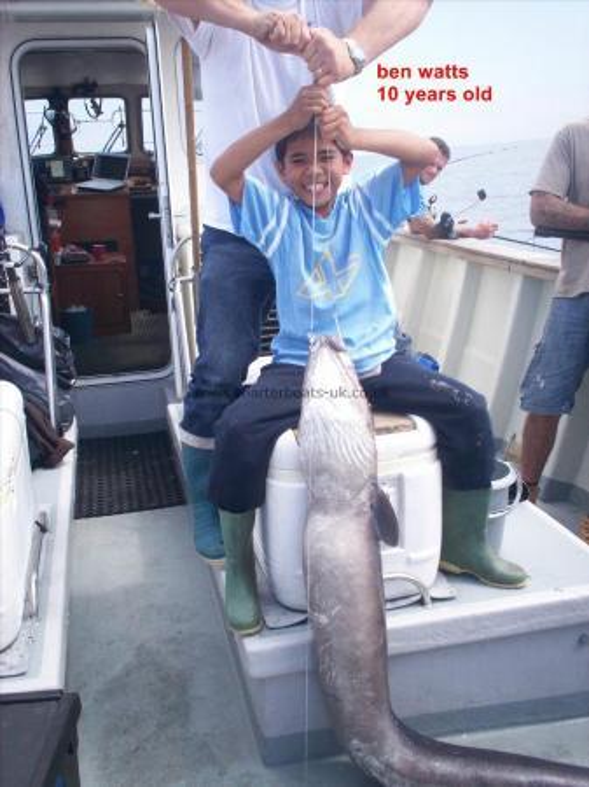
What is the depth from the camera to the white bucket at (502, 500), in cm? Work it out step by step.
Edges: (512, 464), (495, 551)
True size across the view ~ 25.9 cm
Size in the image = sqrt((512 - 495)**2 + (551 - 464)**2) = 89 px
Focal length ~ 750 px
Depth = focal length * true size / size in the image = 750 * 25.9 / 89 = 218.3 cm
